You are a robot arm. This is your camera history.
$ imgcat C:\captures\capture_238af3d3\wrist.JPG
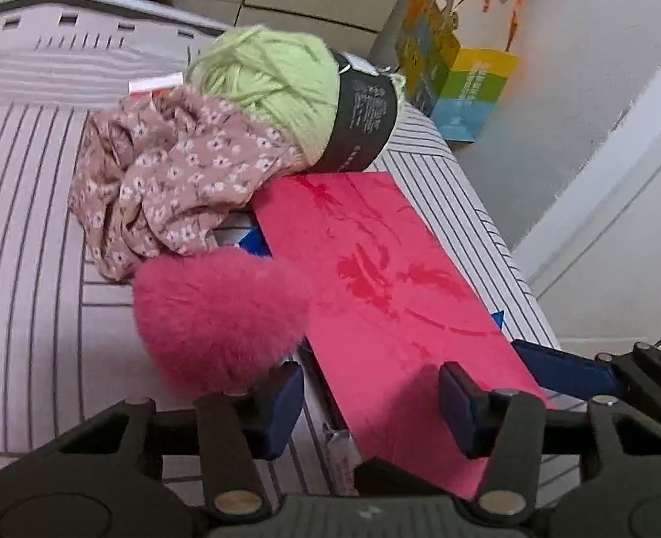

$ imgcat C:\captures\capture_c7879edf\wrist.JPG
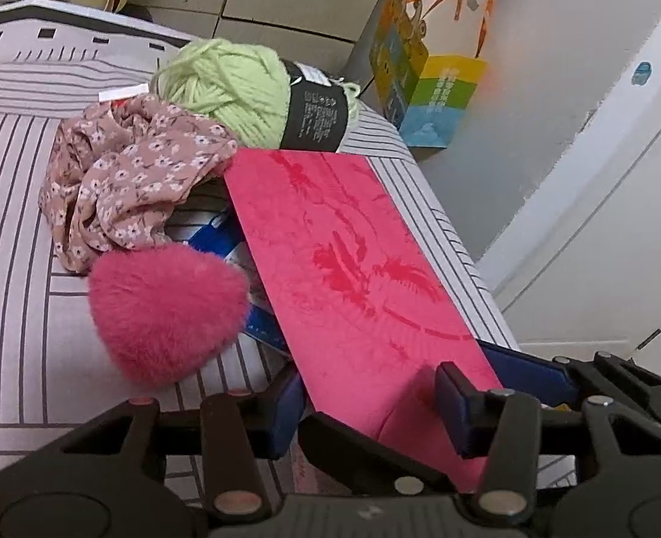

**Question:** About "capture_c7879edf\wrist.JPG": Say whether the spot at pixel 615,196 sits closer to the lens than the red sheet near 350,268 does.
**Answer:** No

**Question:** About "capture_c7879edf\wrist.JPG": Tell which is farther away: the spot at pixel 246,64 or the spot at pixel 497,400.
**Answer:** That's the spot at pixel 246,64.

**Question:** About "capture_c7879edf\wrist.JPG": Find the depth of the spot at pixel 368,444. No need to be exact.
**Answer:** Its depth is about 121 mm.

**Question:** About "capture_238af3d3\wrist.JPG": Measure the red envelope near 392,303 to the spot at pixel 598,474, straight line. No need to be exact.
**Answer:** About 132 mm, straight-line.

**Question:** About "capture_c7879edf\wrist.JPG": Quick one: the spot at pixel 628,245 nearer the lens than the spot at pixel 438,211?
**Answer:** No

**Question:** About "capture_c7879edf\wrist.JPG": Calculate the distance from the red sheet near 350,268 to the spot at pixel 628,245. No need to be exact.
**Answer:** Roughly 800 mm in a straight line.

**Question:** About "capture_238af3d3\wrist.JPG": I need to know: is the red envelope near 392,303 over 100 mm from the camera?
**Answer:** Yes

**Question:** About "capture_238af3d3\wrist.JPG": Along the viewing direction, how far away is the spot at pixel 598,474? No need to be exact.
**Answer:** It's roughly 61 mm from the lens.

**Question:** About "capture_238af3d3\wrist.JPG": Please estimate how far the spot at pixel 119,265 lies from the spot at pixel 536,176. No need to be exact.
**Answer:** Just about 607 mm.

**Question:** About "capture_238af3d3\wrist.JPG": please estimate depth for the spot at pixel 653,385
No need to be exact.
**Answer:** The spot at pixel 653,385 sits about 147 mm away.

